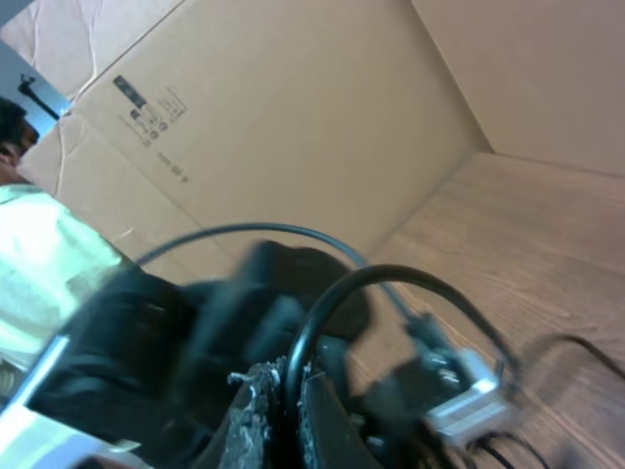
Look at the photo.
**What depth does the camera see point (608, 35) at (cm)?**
54.2 cm.

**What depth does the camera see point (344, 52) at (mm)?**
870 mm.

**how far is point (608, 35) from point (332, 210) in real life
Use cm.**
57.7 cm.

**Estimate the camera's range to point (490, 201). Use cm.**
89.5 cm.

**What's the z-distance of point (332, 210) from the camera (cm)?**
97.3 cm.

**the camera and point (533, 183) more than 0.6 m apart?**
Yep.

